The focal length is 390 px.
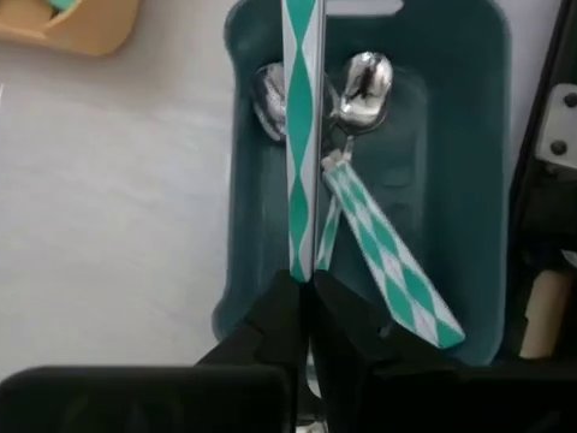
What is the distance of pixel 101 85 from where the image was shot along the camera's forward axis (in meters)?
0.287

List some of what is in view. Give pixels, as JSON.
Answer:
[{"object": "checked utensil", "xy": [299, 143]}]

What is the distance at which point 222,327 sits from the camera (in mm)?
212

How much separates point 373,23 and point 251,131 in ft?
0.316

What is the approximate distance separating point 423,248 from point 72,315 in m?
0.258

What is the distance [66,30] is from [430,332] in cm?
26.7

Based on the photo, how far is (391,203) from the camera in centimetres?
27.6

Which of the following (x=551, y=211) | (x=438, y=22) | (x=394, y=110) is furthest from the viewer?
(x=394, y=110)

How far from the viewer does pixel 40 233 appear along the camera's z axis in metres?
0.282

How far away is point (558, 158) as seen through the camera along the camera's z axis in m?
0.217

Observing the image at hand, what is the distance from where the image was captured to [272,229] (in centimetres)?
27.6

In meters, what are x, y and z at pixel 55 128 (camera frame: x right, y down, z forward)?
(-0.179, -0.068, 0.286)

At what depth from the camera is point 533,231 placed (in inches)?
9.99

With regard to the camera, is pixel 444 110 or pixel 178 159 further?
pixel 178 159

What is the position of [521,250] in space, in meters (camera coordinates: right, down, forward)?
(0.147, 0.022, 0.255)

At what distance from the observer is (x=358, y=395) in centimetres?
6.4

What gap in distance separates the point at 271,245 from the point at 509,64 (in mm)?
174

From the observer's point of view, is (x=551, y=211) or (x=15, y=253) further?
(x=15, y=253)
